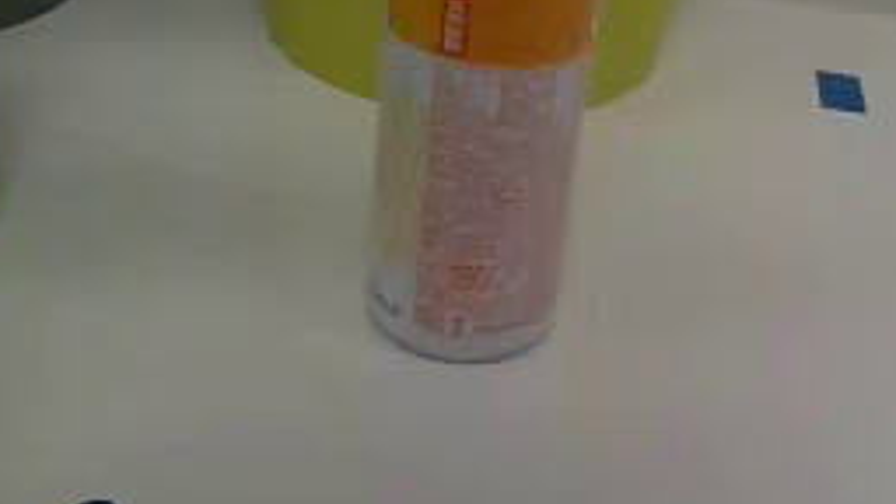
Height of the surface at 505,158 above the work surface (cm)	6.4
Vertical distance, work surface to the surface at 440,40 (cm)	9.3
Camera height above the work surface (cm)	22.4
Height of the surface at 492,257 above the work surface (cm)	3.6
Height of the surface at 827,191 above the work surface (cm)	0.0
